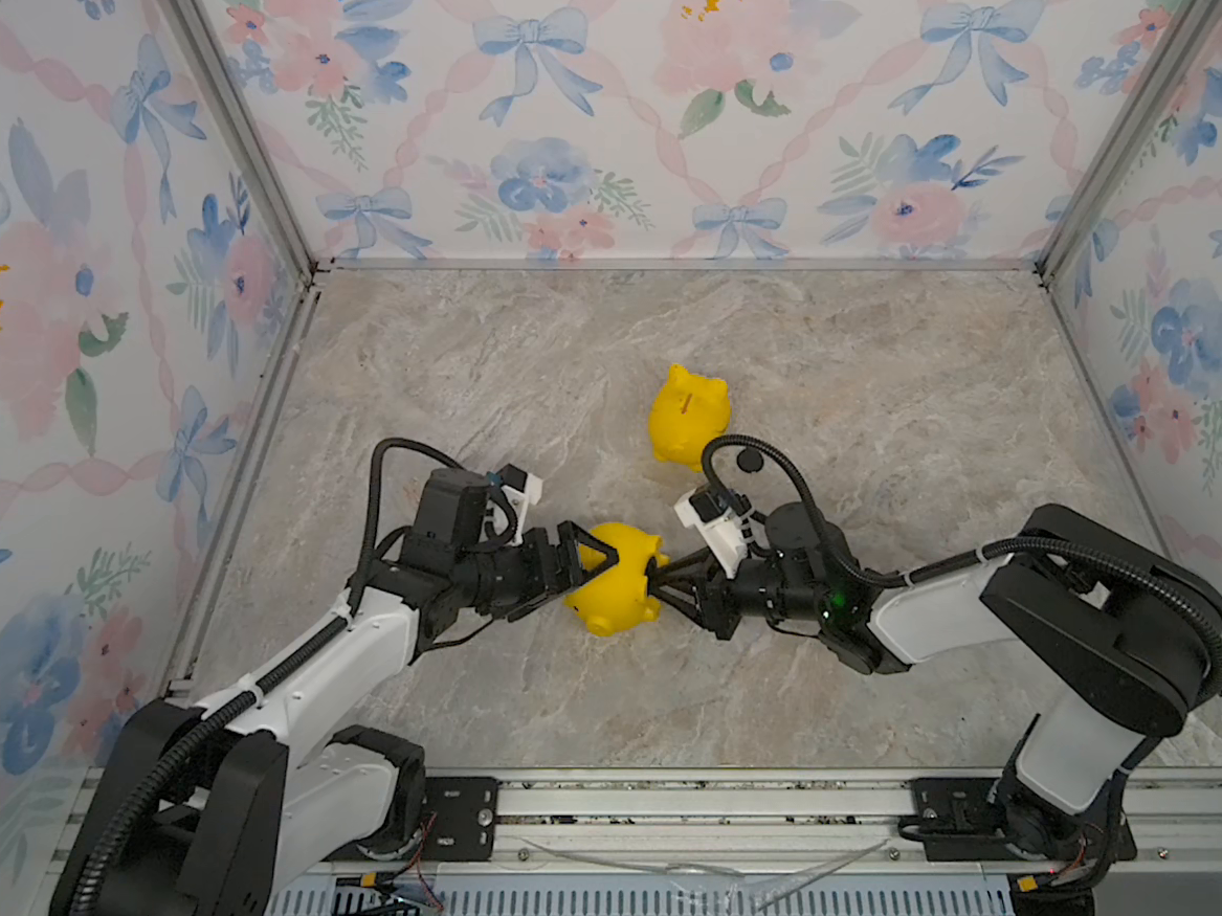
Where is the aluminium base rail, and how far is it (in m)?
(666, 836), 0.752 m
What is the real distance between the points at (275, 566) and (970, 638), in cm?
75.4
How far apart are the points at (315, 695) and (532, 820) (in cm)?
38.5
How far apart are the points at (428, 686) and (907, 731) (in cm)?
50.6
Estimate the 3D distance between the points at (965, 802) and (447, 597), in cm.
54.7
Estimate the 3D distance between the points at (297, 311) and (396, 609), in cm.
76.2
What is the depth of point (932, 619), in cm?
61.6
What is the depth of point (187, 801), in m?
0.460
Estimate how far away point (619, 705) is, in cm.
82.9
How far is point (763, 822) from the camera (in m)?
0.772
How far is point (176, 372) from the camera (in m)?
0.925
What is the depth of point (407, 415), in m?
1.063
